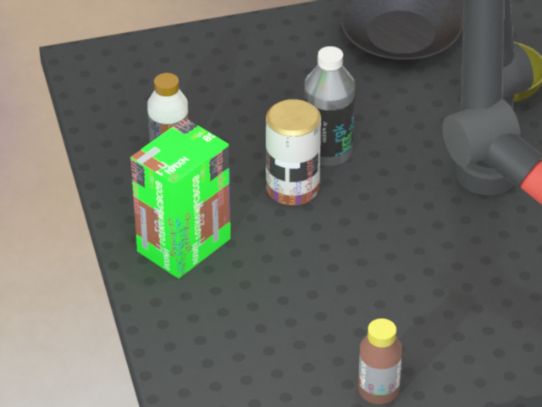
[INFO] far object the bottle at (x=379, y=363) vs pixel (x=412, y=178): Pixel (x=412, y=178).
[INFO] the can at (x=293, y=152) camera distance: 229 centimeters.
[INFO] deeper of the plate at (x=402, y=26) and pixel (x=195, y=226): The plate at (x=402, y=26).
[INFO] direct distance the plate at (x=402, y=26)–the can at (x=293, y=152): 39 centimeters.
